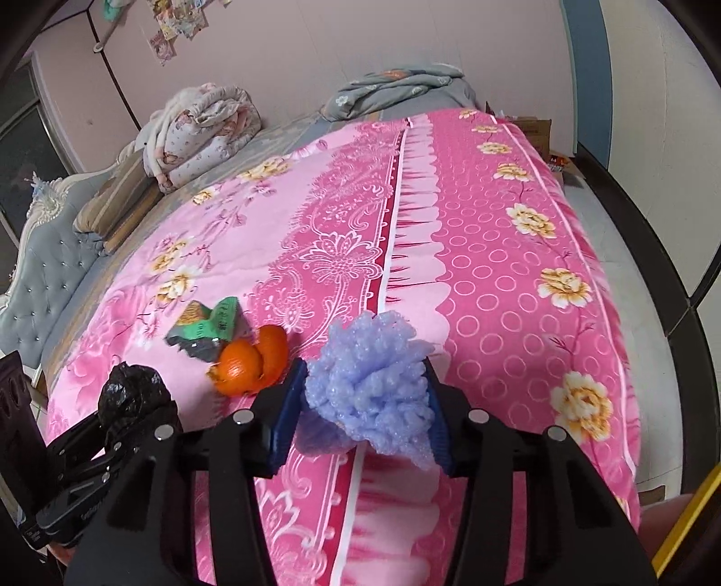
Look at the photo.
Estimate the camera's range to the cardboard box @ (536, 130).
874 millimeters
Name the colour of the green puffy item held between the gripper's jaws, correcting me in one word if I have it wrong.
Lavender
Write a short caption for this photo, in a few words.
Gripper holding a puffy item over a bed
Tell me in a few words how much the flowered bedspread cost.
Can't tell from the photo.
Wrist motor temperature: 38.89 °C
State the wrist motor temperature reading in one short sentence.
The wrist motor temperature is 38.89 °C.
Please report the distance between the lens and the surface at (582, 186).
1019 millimeters
